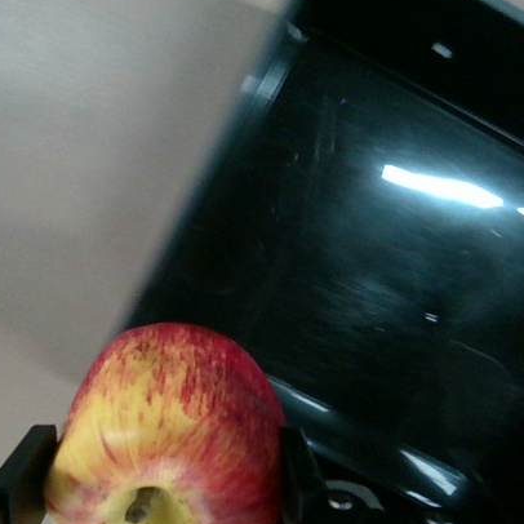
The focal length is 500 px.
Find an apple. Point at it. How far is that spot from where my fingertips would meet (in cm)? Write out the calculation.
Where the fingertips would meet: at (166, 464), depth ≈ 16.4 cm
Apple: at (163, 482), depth ≈ 12.3 cm
Forward = object depth − fingertip depth = 12.3 − 16.4 = -4.1 cm
Right of the fingertips ≈ 0.2 cm
Down from the fingertips ≈ -1.1 cm
Distance = √(forward² + right² + down²) = √((-4.1)² + 0.2² + (-1.1)²) = 4.2 cm
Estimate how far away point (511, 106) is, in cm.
23.9
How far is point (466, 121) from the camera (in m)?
0.269
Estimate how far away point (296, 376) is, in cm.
31.2
